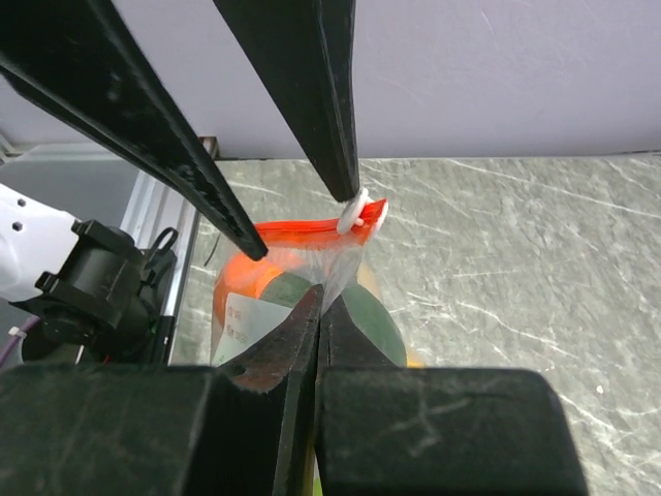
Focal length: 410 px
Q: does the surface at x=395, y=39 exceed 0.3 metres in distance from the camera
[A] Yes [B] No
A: A
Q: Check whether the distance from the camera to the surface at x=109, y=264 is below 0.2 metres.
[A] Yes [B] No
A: B
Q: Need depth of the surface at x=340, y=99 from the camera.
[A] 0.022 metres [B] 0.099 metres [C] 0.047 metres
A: B
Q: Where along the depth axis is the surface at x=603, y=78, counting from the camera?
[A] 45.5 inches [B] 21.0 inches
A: B
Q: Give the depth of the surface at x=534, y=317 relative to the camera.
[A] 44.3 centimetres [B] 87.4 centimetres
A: A
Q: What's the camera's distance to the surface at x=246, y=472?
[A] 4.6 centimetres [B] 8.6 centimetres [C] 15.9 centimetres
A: A
